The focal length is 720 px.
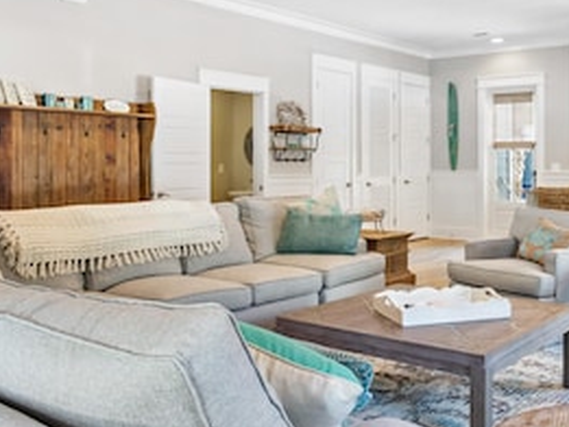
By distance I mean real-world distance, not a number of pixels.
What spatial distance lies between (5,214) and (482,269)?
2815 mm

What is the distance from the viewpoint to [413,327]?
306 centimetres

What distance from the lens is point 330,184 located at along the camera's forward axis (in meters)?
8.04

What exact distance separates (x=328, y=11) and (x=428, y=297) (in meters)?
4.68

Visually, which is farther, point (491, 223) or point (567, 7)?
point (491, 223)

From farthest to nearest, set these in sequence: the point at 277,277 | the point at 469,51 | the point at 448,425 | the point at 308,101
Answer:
the point at 469,51 → the point at 308,101 → the point at 277,277 → the point at 448,425

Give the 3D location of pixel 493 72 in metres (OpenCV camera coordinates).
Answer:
(2.69, -1.79, 9.10)

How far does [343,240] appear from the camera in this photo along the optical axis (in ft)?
16.8

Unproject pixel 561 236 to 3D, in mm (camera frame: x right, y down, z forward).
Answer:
(1792, 149, 4521)

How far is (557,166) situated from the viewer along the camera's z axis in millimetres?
8595

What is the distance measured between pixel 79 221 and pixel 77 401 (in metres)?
3.39

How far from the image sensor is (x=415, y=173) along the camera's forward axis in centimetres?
944

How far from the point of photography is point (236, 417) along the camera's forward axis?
0.99 meters

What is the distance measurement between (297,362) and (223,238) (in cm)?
356

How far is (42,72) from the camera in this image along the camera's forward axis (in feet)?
17.8

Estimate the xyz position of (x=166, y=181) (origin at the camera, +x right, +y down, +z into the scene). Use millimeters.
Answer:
(-949, -254, 6079)

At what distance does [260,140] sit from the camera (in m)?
7.20

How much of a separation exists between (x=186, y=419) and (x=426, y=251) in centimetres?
799

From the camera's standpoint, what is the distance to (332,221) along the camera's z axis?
5143 millimetres

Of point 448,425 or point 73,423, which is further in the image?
point 448,425

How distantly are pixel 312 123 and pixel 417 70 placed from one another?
7.89ft

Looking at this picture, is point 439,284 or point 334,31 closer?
point 439,284

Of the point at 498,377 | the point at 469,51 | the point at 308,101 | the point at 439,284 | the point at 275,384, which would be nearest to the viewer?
the point at 275,384
